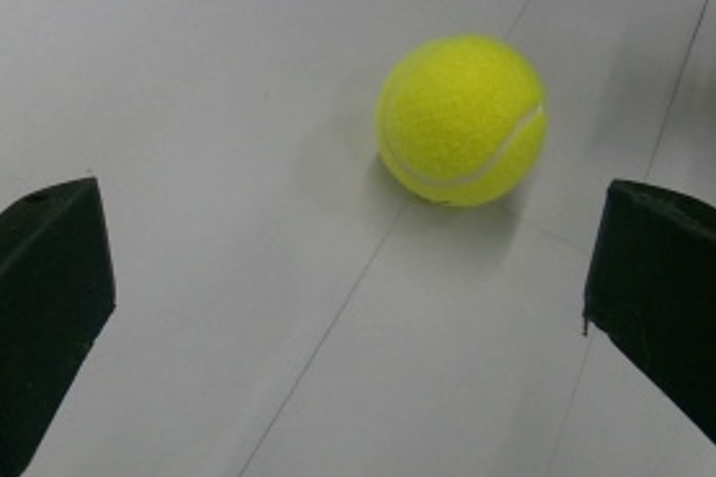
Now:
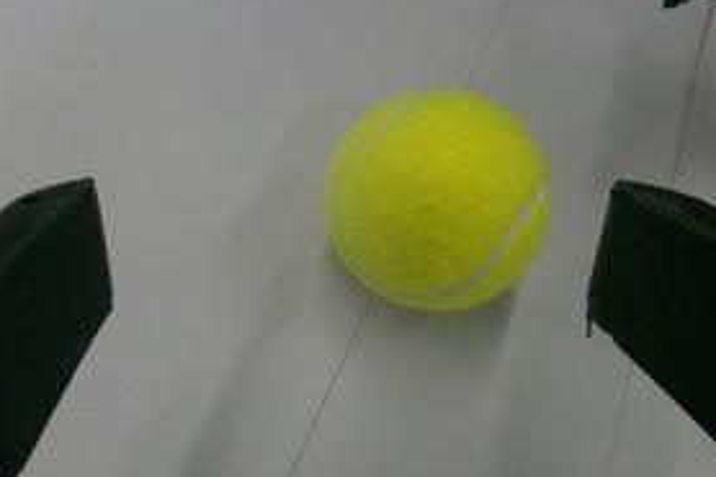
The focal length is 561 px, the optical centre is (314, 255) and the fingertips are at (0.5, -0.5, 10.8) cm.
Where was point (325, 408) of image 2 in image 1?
[351, 301]
